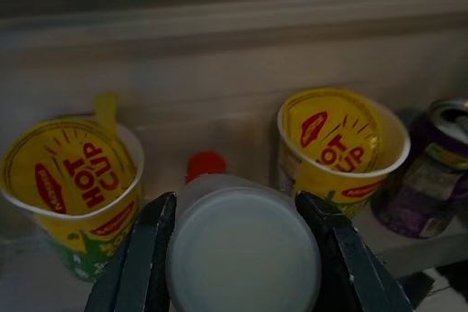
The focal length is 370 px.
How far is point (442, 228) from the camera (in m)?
0.304
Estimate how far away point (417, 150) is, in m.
0.276
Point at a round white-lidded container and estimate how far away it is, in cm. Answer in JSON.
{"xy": [243, 271], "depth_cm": 8.5}
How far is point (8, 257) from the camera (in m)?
0.290
